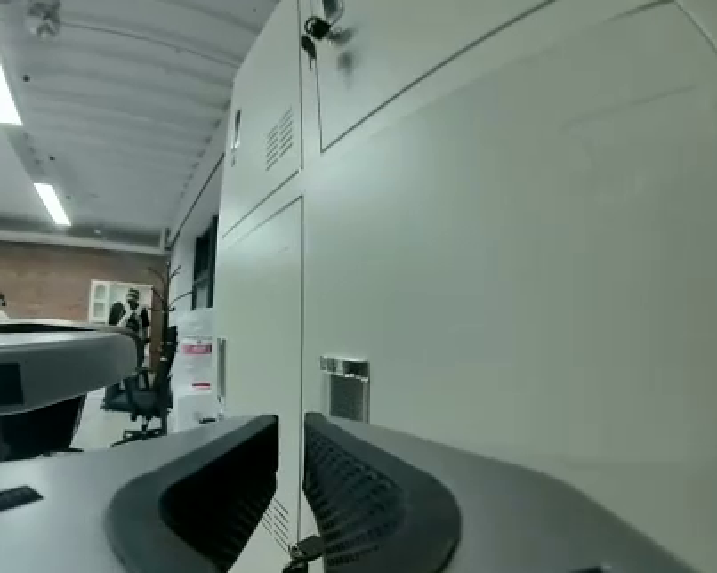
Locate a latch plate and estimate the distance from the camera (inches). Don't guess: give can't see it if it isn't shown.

x=344, y=385, 7.2 inches

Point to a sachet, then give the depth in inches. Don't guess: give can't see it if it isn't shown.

can't see it

